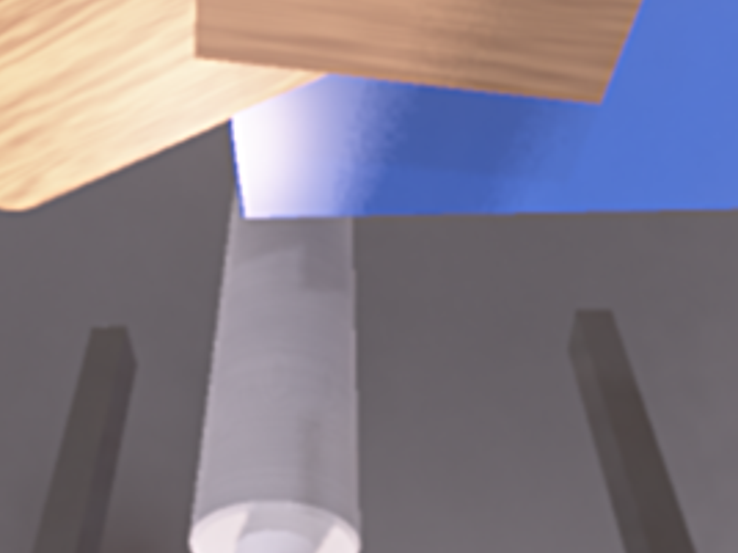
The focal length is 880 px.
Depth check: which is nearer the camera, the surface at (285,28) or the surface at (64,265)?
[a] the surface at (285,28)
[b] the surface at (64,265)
[a]
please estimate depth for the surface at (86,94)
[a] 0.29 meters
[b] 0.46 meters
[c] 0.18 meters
[a]
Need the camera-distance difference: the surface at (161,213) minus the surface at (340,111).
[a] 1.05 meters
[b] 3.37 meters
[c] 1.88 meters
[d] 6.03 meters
[a]
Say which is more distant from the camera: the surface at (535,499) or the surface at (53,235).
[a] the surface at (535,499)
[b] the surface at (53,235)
[a]
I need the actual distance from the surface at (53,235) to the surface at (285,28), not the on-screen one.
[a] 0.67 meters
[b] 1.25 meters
[b]
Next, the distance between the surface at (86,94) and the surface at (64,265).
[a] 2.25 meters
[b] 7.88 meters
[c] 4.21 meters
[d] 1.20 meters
[d]
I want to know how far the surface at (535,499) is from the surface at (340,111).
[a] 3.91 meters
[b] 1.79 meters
[b]
